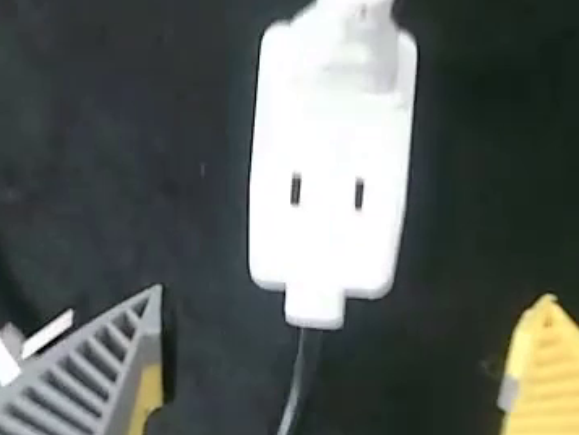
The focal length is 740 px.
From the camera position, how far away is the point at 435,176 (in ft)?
0.524

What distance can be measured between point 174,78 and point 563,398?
97 millimetres

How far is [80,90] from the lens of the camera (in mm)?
158

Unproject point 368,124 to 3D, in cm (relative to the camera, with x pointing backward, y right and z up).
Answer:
(-13.9, 1.5, 1.7)

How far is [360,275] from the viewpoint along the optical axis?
0.141 metres

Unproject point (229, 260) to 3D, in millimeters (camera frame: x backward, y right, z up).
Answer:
(-160, -13, -9)

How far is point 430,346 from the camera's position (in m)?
0.162

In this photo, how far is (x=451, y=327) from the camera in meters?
0.162

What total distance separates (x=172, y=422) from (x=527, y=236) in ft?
0.281

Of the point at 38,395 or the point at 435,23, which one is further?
the point at 435,23

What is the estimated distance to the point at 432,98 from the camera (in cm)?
15.9

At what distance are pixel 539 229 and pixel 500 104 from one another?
0.089ft

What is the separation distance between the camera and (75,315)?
0.160 metres

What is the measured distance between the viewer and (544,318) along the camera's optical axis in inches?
4.89

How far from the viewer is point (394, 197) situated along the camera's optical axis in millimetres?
140

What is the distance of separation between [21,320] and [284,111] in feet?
0.248

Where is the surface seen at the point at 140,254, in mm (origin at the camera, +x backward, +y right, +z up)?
(-160, -33, -8)

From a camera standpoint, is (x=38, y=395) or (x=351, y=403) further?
(x=351, y=403)

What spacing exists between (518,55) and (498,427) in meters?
0.078

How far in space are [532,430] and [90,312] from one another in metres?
0.096
